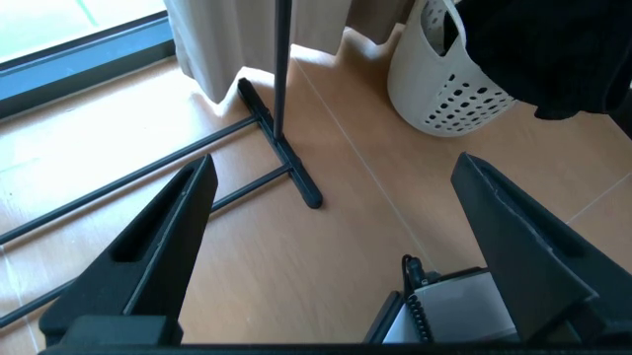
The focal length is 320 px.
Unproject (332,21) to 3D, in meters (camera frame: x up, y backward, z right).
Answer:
(0.417, -0.852, 0.053)

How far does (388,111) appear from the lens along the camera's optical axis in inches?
37.79

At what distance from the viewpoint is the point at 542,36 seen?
497mm

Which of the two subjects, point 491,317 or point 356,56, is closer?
point 491,317

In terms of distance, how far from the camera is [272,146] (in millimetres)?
877

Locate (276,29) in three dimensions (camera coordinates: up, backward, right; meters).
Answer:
(0.224, -0.482, -0.054)

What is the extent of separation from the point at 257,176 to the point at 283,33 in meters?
0.436

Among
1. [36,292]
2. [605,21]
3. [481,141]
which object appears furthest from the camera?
[481,141]

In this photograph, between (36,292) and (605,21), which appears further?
(36,292)

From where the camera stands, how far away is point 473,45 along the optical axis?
0.581 metres

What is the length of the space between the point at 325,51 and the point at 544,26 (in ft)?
1.934

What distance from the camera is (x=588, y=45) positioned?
0.455m

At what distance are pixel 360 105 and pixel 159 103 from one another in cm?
57.2

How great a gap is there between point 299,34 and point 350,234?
569 mm

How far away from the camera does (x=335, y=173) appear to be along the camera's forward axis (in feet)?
2.872

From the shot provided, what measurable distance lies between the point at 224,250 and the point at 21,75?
67.6 centimetres

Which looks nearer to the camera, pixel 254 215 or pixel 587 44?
pixel 587 44

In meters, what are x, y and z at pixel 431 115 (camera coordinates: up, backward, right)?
(0.163, -0.840, 0.310)

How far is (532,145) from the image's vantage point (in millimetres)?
974

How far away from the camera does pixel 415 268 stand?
592 mm

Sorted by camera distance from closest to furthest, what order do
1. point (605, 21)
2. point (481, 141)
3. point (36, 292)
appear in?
point (605, 21), point (36, 292), point (481, 141)

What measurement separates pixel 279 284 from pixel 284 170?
28.5 centimetres

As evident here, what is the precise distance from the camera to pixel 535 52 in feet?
1.701
